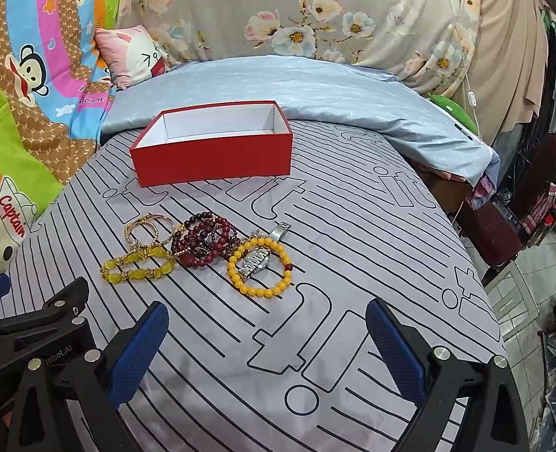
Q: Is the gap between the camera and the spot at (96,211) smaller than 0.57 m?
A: yes
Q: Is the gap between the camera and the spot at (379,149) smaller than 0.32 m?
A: no
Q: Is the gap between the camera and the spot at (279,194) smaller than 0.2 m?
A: no
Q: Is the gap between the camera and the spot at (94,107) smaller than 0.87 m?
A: yes
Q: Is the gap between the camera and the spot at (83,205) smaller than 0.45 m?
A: yes
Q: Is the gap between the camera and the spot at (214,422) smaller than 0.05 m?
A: no
